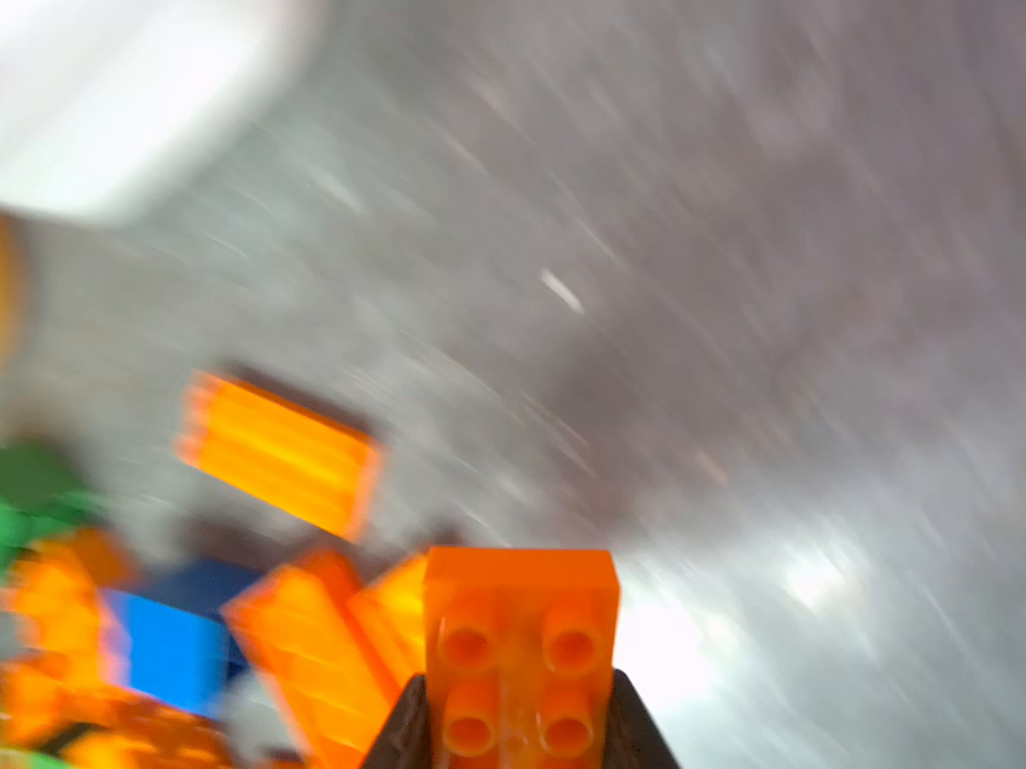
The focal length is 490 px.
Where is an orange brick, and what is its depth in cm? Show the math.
Position in the image: (520, 609)
Endpoints: (431, 711), (605, 711)
Size in pixels = 605 − 431 = 174 px
Actual size ≈ 2.9 cm
Distance from the camera = focal length × actual size / size in pixels = 490 × 2.9 / 174 = 8.2 cm
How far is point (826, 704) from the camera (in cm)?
14.2
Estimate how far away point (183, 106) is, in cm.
14.8
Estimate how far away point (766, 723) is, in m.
0.146
